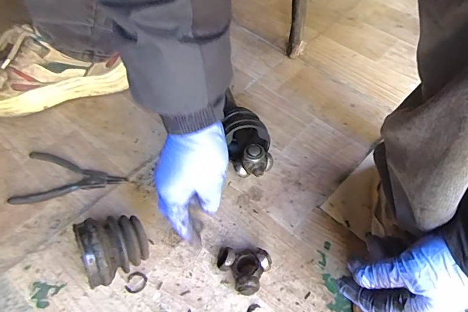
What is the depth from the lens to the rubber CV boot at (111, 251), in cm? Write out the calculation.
Edge pixels: (88, 217), (108, 285)
Real size across the line of sight ~ 9.0 cm
Size in pixels = sqrt((108 - 88)**2 + (285 - 217)**2) = 71 px
Focal length ~ 370 px
Distance from the camera = focal length * real size / size in pixels = 370 * 9.0 / 71 = 46.9 cm
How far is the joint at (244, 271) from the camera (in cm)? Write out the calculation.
Edge pixels: (216, 264), (272, 264)
Real size across the line of sight ~ 7.2 cm
Size in pixels = 272 - 216 = 56 px
Distance from the camera = focal length * real size / size in pixels = 370 * 7.2 / 56 = 47.6 cm
